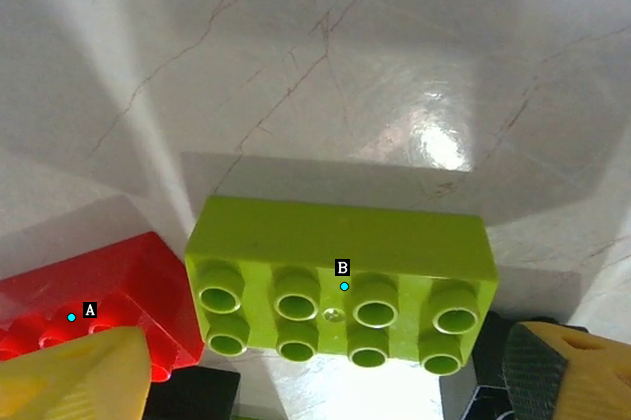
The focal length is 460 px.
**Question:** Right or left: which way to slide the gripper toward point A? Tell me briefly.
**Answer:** Going by the photo, left.

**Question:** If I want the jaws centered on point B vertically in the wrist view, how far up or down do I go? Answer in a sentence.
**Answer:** Jog 0.011 m up.

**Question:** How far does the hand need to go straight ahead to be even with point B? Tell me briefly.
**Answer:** 0.007 m ahead.

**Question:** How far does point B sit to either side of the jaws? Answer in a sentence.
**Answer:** My estimate is 0.003 m right.

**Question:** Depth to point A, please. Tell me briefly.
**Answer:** Around 0.108 m.

